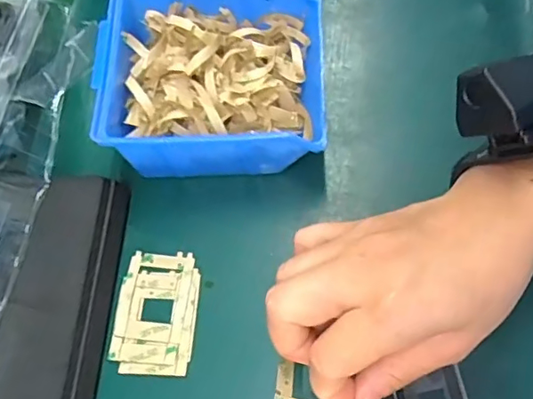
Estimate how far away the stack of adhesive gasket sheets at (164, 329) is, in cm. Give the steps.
Opposite edges: (163, 254), (146, 376)
Real size ≈ 7.4 cm
Apparent size = √((163 - 146)² + (376 - 254)²) = 123 px
Focal length ≈ 530 px
Distance = focal length · real size / apparent size = 530 · 7.4 / 123 = 31.9 cm
